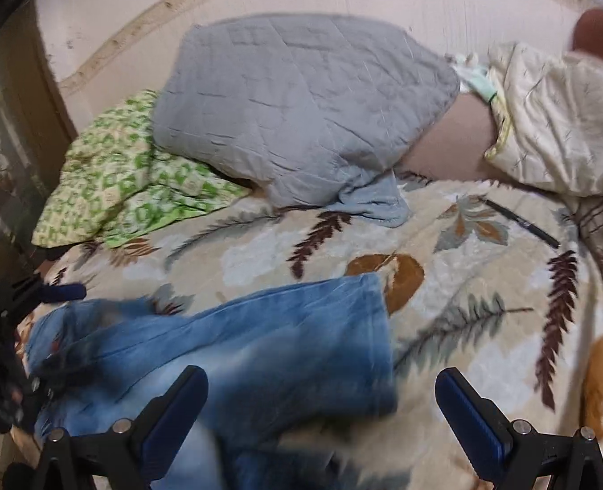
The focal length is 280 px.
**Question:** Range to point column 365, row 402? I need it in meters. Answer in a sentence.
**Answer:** Point column 365, row 402 appears at a camera distance of 0.166 m.

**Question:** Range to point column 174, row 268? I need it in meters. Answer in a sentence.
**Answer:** Point column 174, row 268 appears at a camera distance of 0.402 m.

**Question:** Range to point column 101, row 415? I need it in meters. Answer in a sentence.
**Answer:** Point column 101, row 415 appears at a camera distance of 0.217 m.

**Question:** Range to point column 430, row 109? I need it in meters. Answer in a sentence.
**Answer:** Point column 430, row 109 appears at a camera distance of 0.376 m.

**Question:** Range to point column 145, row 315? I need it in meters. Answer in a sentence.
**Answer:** Point column 145, row 315 appears at a camera distance of 0.297 m.

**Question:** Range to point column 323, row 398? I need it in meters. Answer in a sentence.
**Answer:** Point column 323, row 398 appears at a camera distance of 0.175 m.

